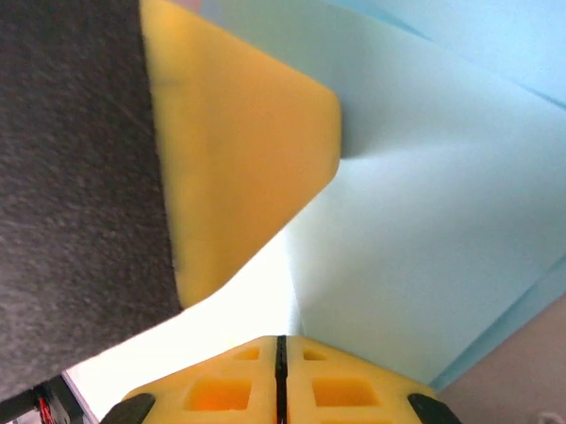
Question: When you look at this picture and think about how far things are from the camera, which would you say is nearer, the point at (552, 119) or the point at (369, 350)?
Answer: The point at (552, 119) is closer to the camera.

Question: closest to cam between the point at (457, 290) and the point at (288, 227)?
Answer: The point at (457, 290), by the look of it.

Question: How much distance separates the camera from the point at (477, 283)?
Answer: Somewhere near 2.4 in.

Question: What depth does the camera see the point at (330, 80) at?
Answer: Roughly 2.8 in.

